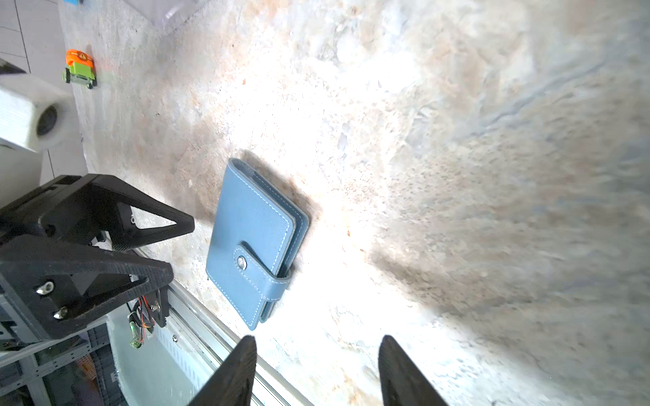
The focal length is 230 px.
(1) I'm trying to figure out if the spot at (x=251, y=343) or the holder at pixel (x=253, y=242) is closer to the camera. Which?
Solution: The spot at (x=251, y=343) sits closer.
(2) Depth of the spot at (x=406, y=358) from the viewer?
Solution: Its depth is about 76 millimetres.
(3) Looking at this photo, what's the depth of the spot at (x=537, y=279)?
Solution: Somewhere near 88 millimetres.
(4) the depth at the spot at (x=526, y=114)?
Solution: Around 81 millimetres.
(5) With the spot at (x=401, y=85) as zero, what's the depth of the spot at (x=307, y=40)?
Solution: The spot at (x=307, y=40) is 22 millimetres farther back.
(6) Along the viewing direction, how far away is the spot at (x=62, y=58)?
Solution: Approximately 448 millimetres.
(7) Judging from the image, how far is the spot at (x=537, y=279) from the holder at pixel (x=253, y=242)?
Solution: The distance is about 146 millimetres.
